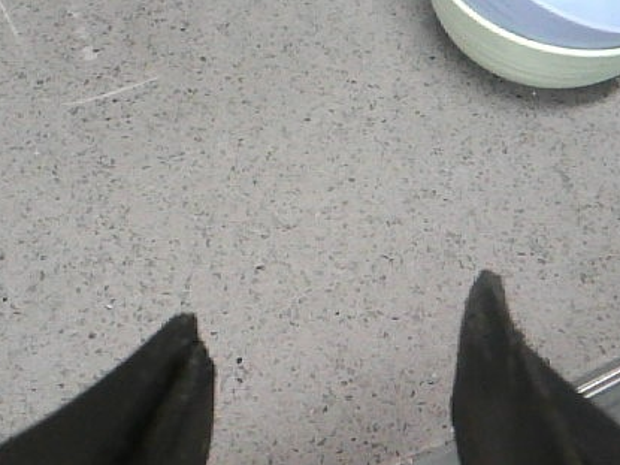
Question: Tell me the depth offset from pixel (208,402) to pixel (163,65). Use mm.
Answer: The depth of pixel (163,65) exceeds that of pixel (208,402) by 254mm.

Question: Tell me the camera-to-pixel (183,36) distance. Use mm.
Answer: The estimated depth of pixel (183,36) from the camera is 379mm.

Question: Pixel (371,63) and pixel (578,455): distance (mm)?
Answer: Pixel (371,63) and pixel (578,455) are 315mm apart.

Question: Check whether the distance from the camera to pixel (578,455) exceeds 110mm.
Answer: no

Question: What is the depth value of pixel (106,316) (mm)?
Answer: The depth of pixel (106,316) is 309mm.

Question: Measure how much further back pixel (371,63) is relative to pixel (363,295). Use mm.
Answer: Behind pixel (363,295), at a greater camera distance, sits pixel (371,63), by 59mm.

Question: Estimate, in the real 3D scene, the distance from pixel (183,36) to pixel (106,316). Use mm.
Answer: Taking depth into account, pixel (183,36) and pixel (106,316) are 152mm apart.

